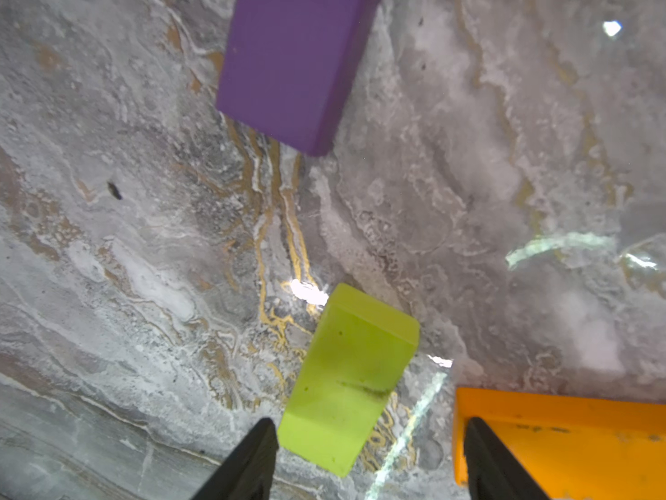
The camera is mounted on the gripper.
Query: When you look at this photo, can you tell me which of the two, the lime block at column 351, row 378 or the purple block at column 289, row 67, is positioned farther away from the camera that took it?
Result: It's the lime block.
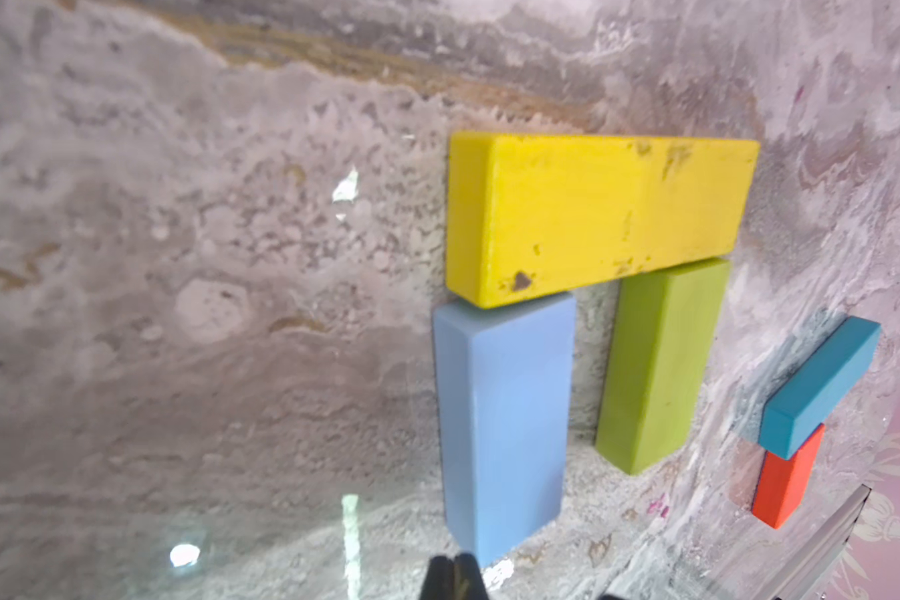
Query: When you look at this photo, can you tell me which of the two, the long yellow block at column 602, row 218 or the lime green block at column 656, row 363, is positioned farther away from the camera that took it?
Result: It's the lime green block.
